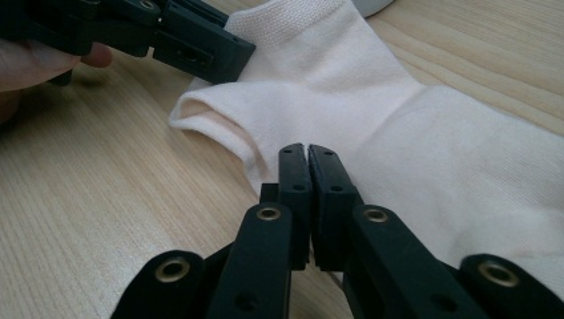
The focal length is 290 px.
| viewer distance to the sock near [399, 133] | 104 millimetres. |
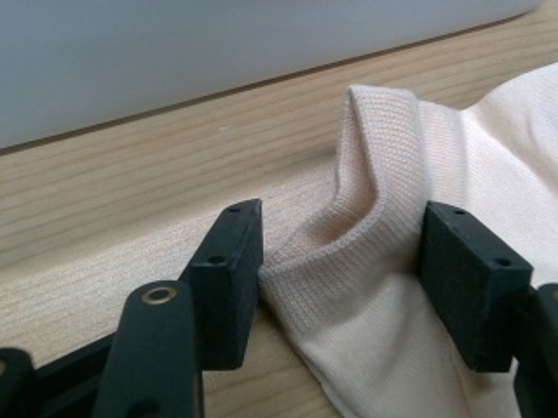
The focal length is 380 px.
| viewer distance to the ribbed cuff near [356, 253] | 82 millimetres. |
